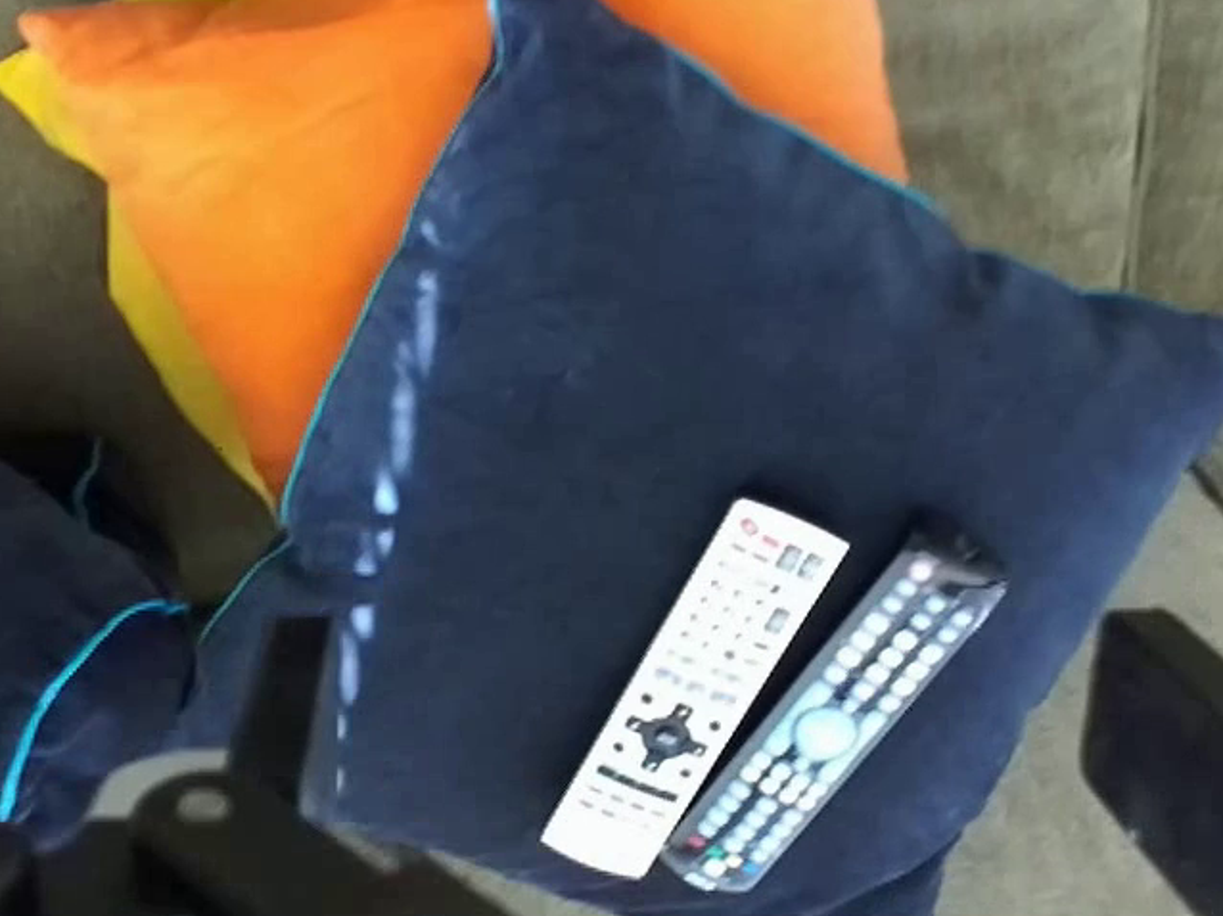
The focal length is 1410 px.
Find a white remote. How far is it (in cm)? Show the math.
Location: (773, 558)
Opposite edges: (641, 661), (741, 721)
Apparent size = √((741 − 641)² + (721 − 661)²) = 117 px
Physical size ≈ 5.2 cm
Distance from the camera = focal length × physical size ÷ apparent size = 1410 × 5.2 ÷ 117 = 62.7 cm
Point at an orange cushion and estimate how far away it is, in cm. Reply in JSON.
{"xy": [261, 108], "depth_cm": 63.9}
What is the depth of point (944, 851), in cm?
70.5
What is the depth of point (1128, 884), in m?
0.77
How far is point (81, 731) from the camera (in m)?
0.60
